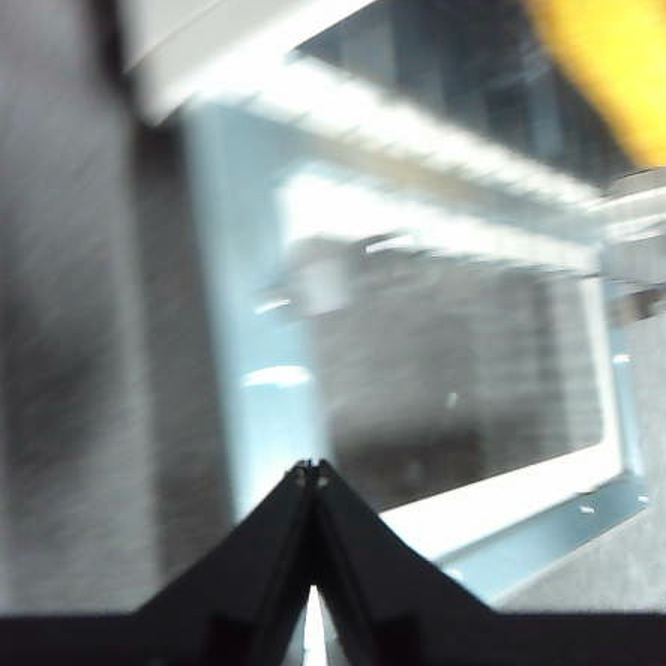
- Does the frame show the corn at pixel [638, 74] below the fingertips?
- No.
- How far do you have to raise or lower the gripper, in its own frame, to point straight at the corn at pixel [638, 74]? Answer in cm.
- Go 7.7 cm up.
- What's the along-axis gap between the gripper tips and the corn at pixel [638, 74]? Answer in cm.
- 17.4 cm ahead.
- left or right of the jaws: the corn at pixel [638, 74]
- I'm going with right.
